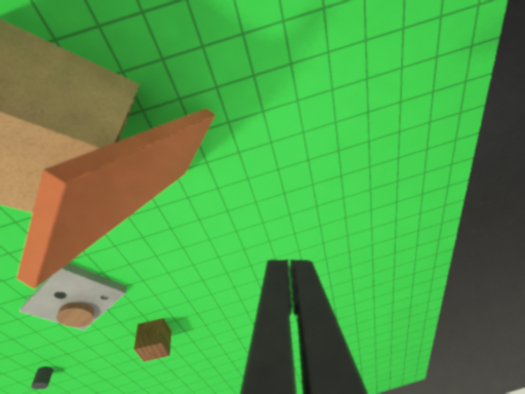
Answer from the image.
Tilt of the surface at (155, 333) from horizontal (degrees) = 90
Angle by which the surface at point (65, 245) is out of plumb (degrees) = 26
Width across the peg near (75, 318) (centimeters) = 3.6
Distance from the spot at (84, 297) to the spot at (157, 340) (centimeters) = 10.2
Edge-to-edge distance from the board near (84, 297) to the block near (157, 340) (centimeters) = 5.1
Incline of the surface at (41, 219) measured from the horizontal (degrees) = 26
